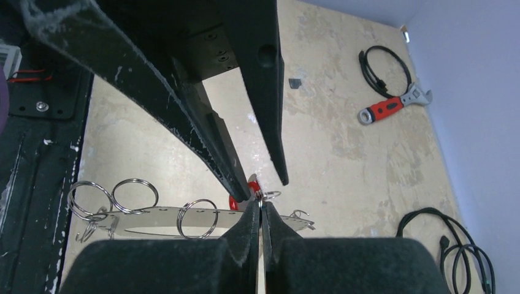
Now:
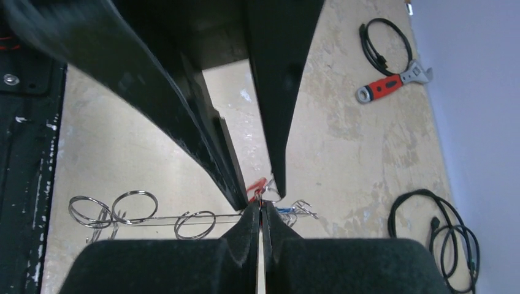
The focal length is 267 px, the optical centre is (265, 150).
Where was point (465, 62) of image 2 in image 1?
[463, 83]
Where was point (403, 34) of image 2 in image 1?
[401, 60]
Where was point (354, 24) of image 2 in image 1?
[353, 51]
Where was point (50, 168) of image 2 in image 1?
[71, 186]
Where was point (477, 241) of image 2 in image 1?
[490, 260]
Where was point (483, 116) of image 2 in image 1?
[484, 134]
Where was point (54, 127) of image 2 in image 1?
[77, 149]
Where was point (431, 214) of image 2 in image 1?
[440, 233]
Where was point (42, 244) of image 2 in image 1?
[60, 258]
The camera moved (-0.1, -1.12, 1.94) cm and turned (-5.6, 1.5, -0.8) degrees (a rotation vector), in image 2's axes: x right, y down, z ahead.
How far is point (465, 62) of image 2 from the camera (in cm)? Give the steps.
Match in image 1: (463, 83)
Lens distortion: small
Corrected for the turn = (463, 83) rotated by (5.6, -1.5, 0.8) degrees = (459, 59)
Disparity in x = 459 - 465 = -6 px, too small to triangulate
Depth ≈ 58.0 cm
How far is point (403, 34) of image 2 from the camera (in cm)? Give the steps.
Match in image 1: (401, 60)
Lens distortion: small
Corrected for the turn = (401, 60) rotated by (5.6, -1.5, 0.8) degrees = (399, 33)
Disparity in x = 399 - 403 = -4 px, too small to triangulate
Depth ≈ 64.4 cm
